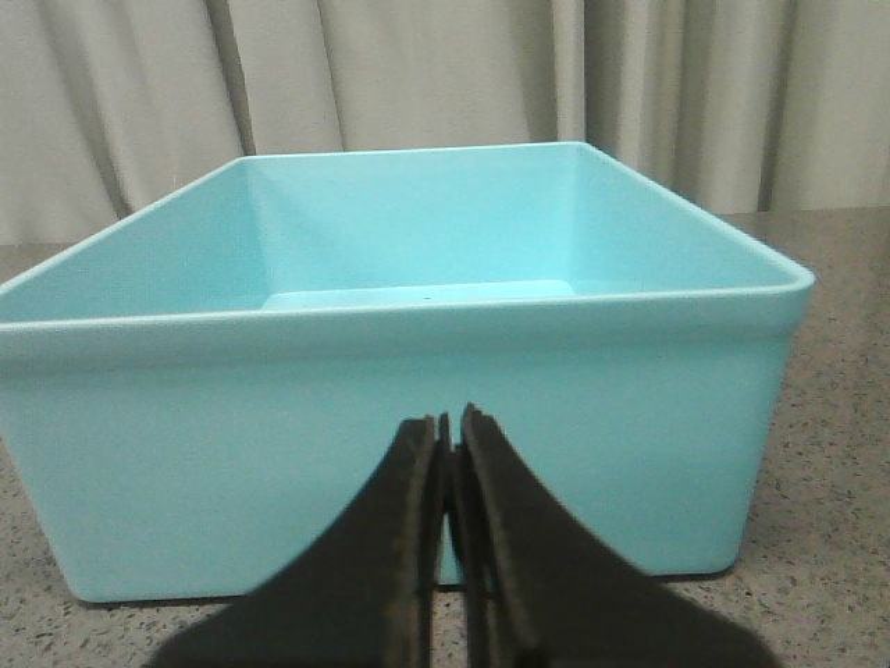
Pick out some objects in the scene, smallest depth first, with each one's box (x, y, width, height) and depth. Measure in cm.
- light blue plastic bin: [0, 143, 814, 458]; 19.0 cm
- white curtain: [0, 0, 890, 244]; 65.6 cm

